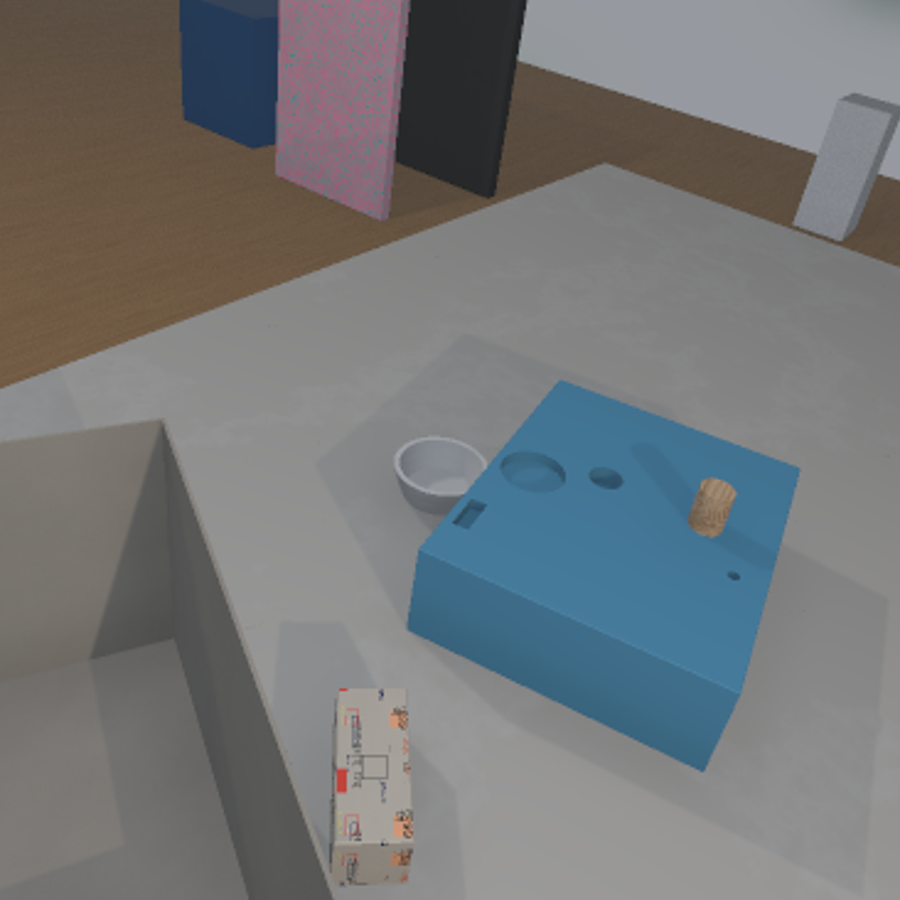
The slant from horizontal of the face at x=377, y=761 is 0°.
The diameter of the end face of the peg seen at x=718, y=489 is 2 cm.
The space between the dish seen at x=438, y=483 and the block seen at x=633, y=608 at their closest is 1 cm.
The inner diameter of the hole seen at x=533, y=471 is 4 cm.
